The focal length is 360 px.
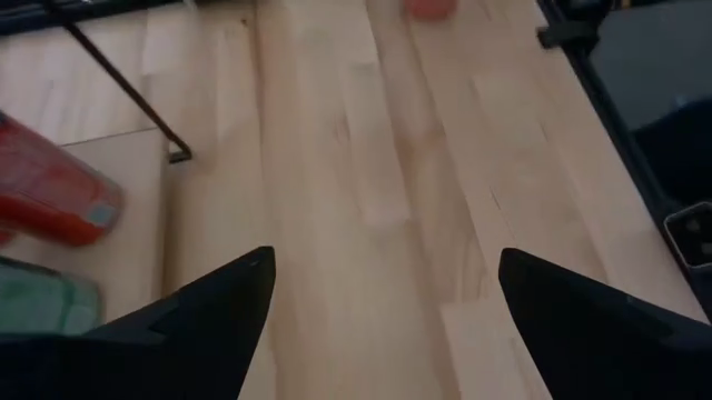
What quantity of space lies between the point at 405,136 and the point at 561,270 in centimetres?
28.3

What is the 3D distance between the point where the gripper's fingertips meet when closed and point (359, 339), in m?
0.198

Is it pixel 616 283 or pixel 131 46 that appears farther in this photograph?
pixel 131 46

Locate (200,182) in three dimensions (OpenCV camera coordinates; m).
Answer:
(-0.157, -0.021, 0.356)

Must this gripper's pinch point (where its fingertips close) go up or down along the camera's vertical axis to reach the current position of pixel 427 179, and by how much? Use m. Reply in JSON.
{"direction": "up", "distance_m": 0.042}

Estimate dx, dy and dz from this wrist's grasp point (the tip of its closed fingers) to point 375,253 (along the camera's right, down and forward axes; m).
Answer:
(0.004, 0.025, 0.204)

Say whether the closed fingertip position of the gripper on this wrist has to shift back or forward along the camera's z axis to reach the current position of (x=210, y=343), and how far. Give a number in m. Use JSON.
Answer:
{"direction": "back", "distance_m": 0.041}

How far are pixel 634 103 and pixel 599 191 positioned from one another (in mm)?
111

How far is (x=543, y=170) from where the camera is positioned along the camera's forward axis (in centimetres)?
33.1

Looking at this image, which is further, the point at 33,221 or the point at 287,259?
the point at 287,259

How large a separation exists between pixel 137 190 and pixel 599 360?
0.336m

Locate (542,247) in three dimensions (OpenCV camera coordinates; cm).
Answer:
(15.5, 3.7, 30.4)

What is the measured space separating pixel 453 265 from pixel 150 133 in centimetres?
29.5

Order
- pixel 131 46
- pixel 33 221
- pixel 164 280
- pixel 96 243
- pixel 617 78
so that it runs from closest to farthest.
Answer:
pixel 33 221 < pixel 96 243 < pixel 164 280 < pixel 617 78 < pixel 131 46

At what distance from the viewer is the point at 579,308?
0.075 m

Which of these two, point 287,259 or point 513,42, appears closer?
point 287,259

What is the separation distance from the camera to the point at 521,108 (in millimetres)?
360

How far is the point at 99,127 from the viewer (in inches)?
15.58

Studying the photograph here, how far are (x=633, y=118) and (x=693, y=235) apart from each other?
0.131 meters

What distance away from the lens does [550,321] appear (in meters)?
0.083

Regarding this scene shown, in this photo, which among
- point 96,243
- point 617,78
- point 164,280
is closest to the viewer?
point 96,243

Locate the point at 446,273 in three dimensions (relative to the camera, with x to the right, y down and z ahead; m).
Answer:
(0.074, 0.059, 0.302)

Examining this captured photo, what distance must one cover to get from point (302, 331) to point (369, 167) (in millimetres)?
160

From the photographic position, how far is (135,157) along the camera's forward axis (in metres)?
0.319

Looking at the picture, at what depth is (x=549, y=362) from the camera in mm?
85

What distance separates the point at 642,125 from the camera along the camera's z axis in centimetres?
34.3

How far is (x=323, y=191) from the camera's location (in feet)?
1.120
